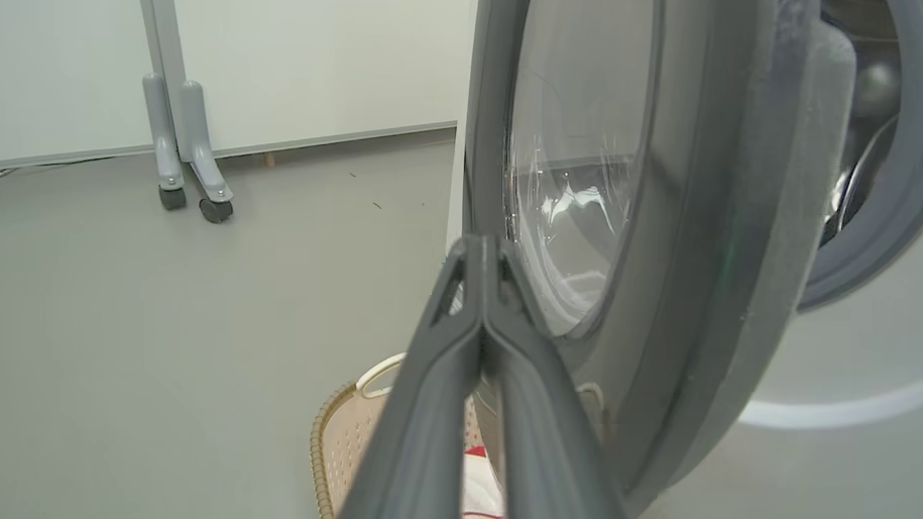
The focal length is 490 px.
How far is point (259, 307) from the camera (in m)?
0.85
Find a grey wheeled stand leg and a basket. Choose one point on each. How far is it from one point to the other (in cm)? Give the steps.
Grey wheeled stand leg: pixel (152, 83), depth ≈ 109.1 cm
Basket: pixel (354, 406), depth ≈ 51.1 cm
Difference across the image ≈ 78.9 cm
Depth difference = 109.1 - 51.1 = 58.0 cm
Straight-line distance = sqrt(difference across the image^2 + depth difference^2) = sqrt(78.9^2 + 58.0^2) = 97.9 cm
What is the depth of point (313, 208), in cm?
117.7
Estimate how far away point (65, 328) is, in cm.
76.3
